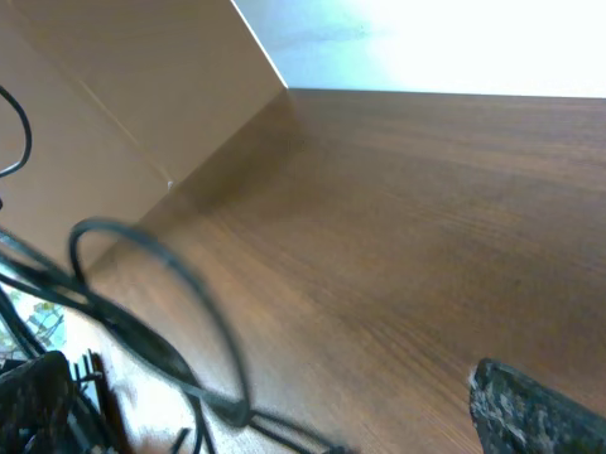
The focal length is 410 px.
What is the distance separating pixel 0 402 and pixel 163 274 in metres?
0.758

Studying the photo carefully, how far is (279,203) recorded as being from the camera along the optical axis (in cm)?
75.2

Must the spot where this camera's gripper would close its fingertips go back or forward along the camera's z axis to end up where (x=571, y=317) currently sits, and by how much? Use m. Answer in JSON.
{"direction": "forward", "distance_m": 0.284}

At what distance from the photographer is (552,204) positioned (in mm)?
469

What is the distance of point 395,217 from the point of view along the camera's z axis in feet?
1.890

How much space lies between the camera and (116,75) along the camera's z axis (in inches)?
35.44

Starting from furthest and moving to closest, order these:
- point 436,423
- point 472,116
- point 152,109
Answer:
1. point 152,109
2. point 472,116
3. point 436,423

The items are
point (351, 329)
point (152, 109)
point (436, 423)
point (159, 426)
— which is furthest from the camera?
point (152, 109)

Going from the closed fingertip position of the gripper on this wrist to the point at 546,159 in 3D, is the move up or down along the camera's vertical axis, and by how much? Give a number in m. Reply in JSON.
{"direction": "up", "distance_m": 0.117}

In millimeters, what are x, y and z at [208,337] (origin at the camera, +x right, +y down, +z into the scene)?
(-139, 163, 597)

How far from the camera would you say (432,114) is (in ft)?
2.316

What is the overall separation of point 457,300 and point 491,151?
0.240 metres

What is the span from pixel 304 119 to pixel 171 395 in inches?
25.53

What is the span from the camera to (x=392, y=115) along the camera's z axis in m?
0.769

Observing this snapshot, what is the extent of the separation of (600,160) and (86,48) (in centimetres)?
93.7

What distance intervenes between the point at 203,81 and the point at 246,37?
0.534ft

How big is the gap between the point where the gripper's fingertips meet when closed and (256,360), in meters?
0.451

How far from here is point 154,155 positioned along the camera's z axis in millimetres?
1007

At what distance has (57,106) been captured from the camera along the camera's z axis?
85.3 centimetres

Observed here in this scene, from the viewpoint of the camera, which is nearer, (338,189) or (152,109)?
(338,189)

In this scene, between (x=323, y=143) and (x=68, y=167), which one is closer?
(x=323, y=143)

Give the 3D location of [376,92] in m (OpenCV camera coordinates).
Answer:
(0.152, -0.280, 0.862)

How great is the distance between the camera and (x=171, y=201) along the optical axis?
1018mm

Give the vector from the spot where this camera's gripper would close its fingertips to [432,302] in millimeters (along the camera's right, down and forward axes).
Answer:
(147, 47, 363)

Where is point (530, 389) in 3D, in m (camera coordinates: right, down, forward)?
(0.042, 0.030, 0.078)

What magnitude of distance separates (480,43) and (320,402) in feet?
1.768

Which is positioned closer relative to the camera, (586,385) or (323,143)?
(586,385)
